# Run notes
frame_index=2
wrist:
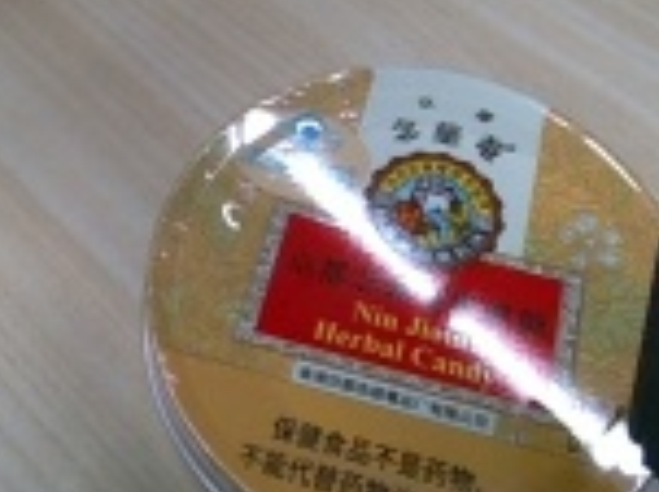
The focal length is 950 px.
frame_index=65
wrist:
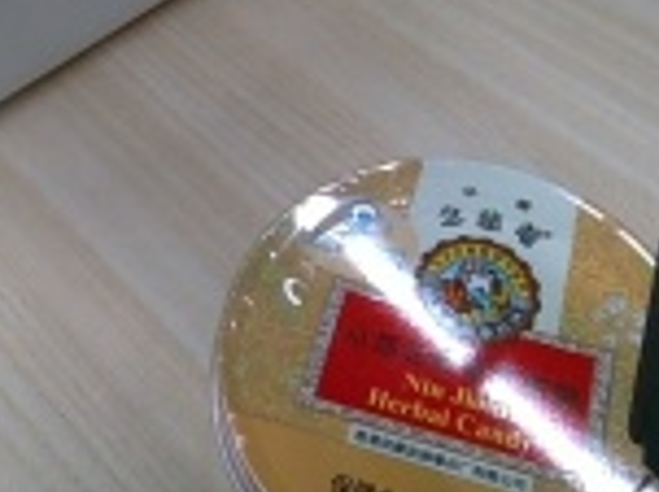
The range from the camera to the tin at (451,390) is 5.4 in.
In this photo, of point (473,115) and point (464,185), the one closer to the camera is point (464,185).
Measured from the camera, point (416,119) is 7.6 in away.
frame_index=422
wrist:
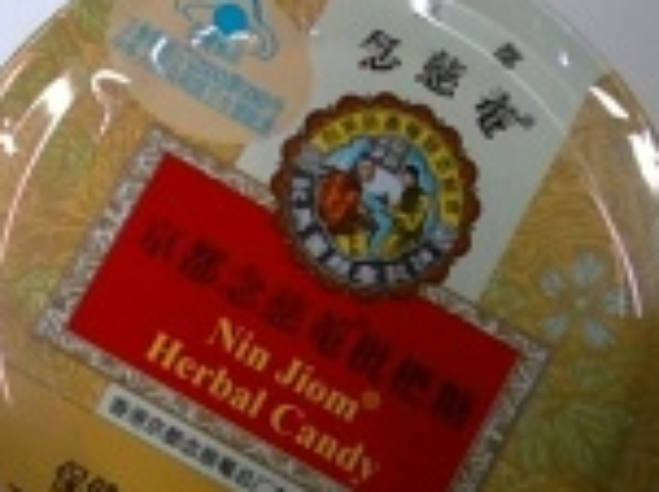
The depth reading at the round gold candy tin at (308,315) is 3.2 in.
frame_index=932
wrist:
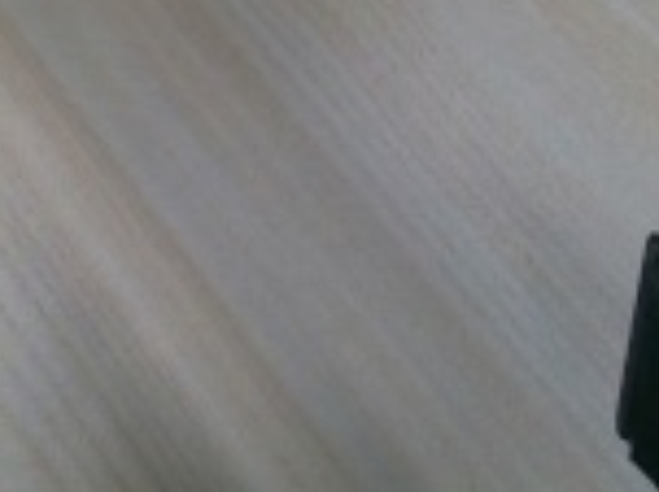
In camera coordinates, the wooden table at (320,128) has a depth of 6.2 in.
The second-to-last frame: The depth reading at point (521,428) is 3.3 in.
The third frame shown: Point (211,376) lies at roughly 3.1 in from the camera.
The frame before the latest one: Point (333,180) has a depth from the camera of 3.2 in.
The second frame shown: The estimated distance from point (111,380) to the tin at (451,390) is 2.3 in.
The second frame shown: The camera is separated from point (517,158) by 7.5 in.
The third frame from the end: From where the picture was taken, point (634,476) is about 5.3 in away.
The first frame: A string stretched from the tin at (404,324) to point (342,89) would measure 1.5 in.
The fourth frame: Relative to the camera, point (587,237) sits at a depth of 6.2 in.
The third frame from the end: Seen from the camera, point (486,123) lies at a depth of 7.7 in.
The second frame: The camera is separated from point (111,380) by 6.3 in.
